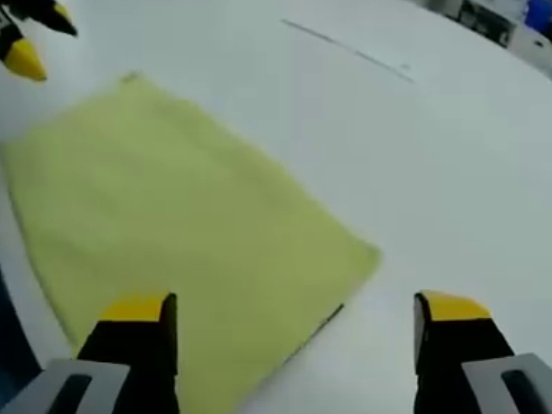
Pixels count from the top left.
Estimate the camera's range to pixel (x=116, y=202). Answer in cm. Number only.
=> 23.3
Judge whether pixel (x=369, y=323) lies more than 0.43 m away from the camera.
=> No.
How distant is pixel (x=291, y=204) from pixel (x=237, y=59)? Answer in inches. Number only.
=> 10.9
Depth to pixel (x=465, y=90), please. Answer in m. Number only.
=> 0.424
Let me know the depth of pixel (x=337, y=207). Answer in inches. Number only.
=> 10.2
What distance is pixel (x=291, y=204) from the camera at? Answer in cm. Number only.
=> 24.3
